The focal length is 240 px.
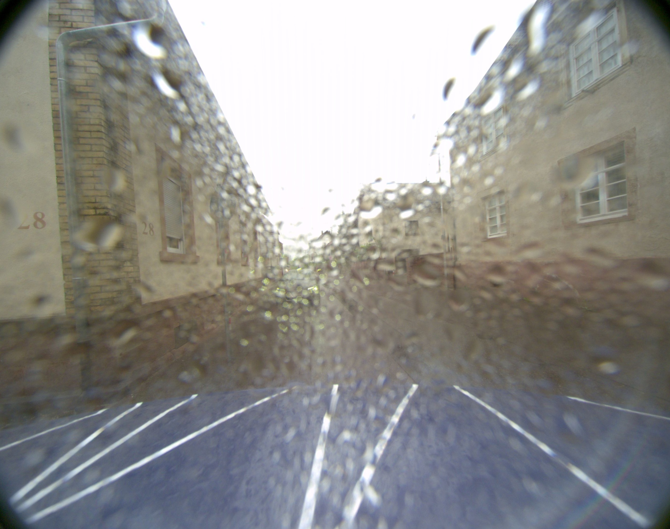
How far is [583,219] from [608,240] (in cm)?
84

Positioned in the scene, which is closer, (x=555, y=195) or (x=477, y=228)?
(x=555, y=195)

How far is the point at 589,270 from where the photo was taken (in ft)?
17.3

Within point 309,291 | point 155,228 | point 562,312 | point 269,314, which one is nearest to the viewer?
point 155,228

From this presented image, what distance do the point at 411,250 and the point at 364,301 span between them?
13.0 meters

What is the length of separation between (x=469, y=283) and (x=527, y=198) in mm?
3771

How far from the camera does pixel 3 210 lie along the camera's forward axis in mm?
2752

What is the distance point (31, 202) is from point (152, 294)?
5.65 ft

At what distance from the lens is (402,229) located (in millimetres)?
20893

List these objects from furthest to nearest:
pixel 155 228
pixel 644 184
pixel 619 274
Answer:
pixel 619 274 → pixel 644 184 → pixel 155 228

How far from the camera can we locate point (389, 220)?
68.0 feet

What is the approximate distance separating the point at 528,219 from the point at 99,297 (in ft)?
30.6

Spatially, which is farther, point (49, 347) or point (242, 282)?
point (242, 282)

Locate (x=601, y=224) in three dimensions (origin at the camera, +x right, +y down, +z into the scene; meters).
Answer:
(5.84, -0.93, 5.18)

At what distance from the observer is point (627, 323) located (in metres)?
4.71

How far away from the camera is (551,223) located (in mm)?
6074

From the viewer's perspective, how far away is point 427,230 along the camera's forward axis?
2131cm

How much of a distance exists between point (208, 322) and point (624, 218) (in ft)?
31.6

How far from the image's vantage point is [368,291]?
1334cm

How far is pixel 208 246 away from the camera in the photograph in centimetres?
635

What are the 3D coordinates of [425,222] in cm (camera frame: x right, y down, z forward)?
(805, -404, 2128)

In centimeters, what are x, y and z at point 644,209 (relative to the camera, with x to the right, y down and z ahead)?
(573, -106, 437)

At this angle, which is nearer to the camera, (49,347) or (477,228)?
(49,347)
